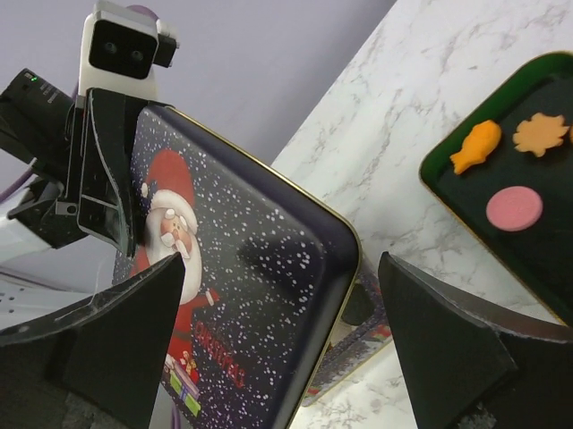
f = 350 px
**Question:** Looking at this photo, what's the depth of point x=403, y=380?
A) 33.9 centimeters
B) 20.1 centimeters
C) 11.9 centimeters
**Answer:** A

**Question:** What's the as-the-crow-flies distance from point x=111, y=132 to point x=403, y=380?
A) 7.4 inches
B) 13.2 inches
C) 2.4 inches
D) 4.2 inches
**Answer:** B

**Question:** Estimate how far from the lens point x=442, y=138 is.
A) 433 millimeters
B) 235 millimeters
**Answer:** A

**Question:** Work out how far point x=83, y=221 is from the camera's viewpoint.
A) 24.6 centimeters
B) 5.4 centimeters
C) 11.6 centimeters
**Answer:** A

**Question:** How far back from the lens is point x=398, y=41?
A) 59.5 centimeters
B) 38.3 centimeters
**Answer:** A

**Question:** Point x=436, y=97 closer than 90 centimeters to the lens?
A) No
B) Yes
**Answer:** B

